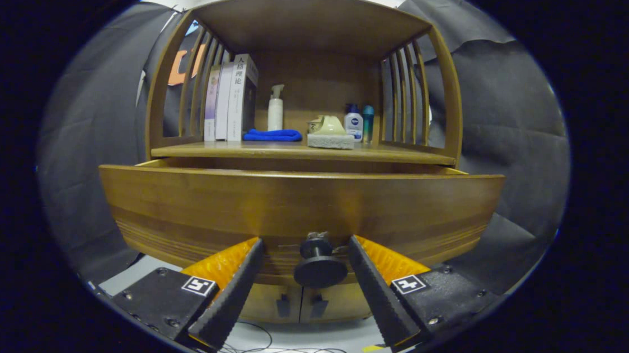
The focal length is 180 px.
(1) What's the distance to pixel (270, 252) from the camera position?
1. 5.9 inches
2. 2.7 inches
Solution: 1
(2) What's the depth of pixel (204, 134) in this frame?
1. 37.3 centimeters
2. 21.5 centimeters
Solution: 1
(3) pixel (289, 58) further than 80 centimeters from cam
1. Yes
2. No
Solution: 2
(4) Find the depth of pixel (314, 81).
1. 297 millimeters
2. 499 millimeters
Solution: 2
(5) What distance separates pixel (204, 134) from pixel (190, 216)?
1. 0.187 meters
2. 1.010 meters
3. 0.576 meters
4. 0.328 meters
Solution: 4
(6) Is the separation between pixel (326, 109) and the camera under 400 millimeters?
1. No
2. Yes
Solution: 1
